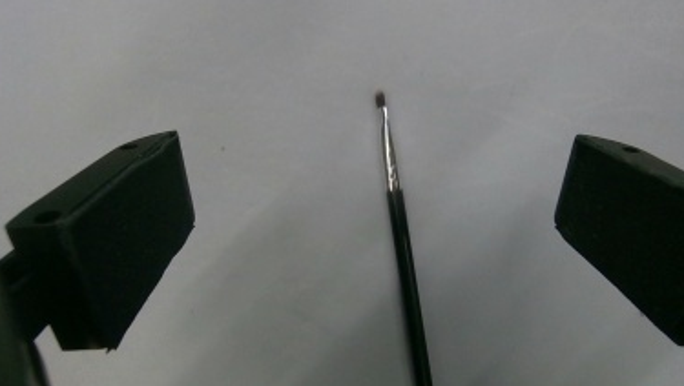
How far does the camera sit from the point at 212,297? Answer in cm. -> 14.8 centimetres
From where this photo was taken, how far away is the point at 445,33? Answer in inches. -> 5.7 inches
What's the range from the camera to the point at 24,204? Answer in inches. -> 6.1 inches
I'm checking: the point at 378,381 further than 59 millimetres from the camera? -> yes
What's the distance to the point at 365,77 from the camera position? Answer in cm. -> 14.6 centimetres
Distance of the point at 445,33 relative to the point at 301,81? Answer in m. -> 0.056 metres
